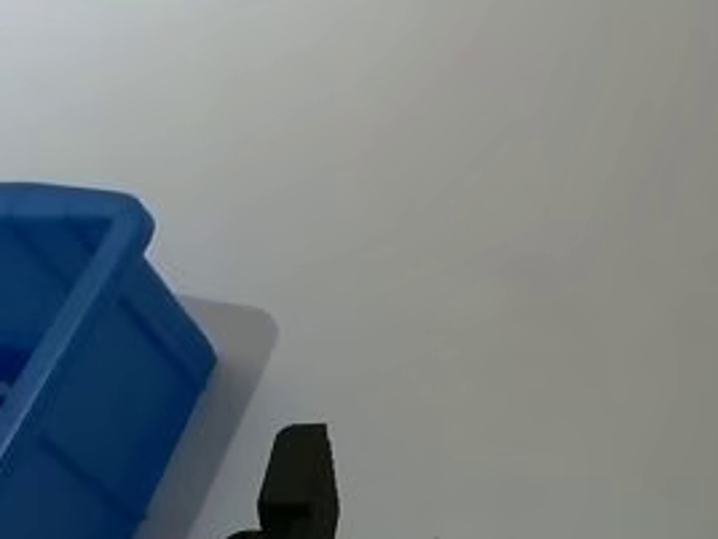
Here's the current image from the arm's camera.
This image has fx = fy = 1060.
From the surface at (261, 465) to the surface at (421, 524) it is 6.0 centimeters.
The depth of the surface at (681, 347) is 31.5 centimeters.
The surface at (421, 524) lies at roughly 31.3 centimeters from the camera.
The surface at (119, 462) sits 33.8 centimeters from the camera.
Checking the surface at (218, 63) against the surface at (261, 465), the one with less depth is the surface at (261, 465).
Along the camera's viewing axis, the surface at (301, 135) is 43.9 centimeters out.
